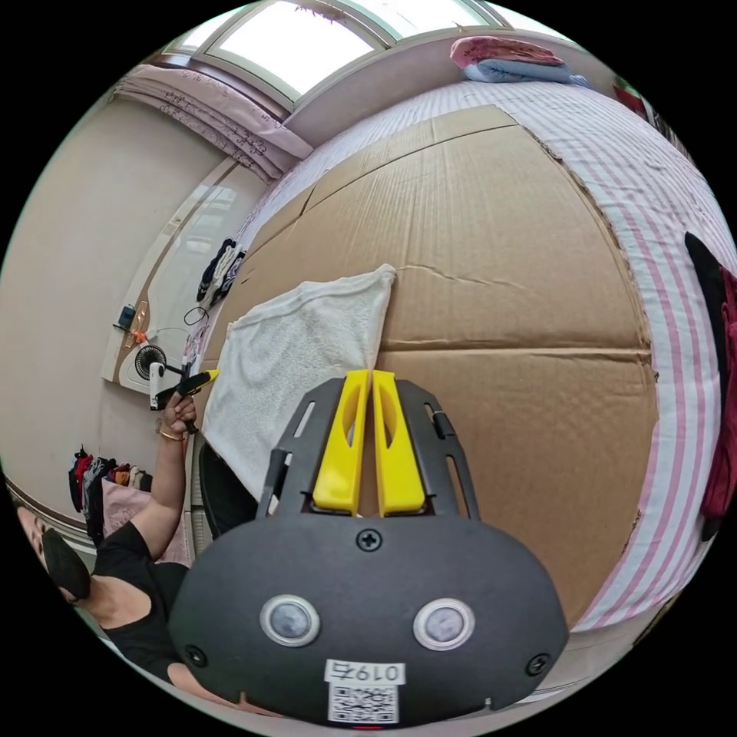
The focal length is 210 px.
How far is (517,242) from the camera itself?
403 mm

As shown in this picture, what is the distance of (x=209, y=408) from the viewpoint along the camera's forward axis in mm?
1364

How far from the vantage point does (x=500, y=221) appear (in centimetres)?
44.1

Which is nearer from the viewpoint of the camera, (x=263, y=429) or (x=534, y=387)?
(x=534, y=387)

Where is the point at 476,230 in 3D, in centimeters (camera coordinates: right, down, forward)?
(31.6, -43.0, 48.7)

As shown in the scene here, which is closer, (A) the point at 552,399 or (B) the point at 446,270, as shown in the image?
(A) the point at 552,399

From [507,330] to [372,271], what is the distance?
0.505 metres

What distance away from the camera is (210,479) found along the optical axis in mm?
1442

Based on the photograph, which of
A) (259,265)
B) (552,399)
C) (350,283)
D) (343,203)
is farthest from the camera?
(259,265)

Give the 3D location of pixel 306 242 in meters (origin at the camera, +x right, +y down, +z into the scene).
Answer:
(-0.395, -0.868, 1.175)

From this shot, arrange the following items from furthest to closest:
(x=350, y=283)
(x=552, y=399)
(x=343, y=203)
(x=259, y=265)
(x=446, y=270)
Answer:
1. (x=259, y=265)
2. (x=343, y=203)
3. (x=350, y=283)
4. (x=446, y=270)
5. (x=552, y=399)

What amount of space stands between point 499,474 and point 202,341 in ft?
11.723

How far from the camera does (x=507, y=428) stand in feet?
1.188

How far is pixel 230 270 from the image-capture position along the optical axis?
242.5cm

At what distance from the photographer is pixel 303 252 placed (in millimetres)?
1149

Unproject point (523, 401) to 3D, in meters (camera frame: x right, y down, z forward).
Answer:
(0.308, 0.047, 0.355)

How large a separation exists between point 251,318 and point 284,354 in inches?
24.64

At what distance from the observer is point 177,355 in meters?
2.873

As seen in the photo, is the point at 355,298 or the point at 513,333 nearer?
the point at 513,333

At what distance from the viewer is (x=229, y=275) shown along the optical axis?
2414mm

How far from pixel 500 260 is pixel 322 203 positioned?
149.9cm

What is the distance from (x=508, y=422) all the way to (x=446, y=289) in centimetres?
36.1

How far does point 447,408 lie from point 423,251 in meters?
0.485
